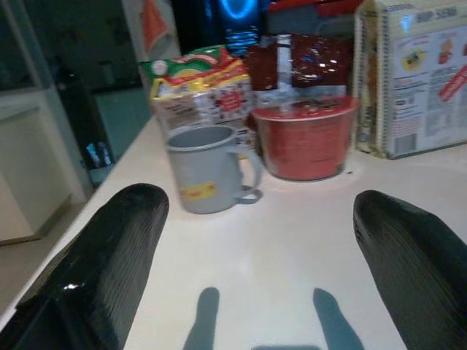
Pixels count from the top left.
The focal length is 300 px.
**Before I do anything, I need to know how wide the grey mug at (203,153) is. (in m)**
0.089 m.

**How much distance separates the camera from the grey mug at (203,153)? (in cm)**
29.5 cm.

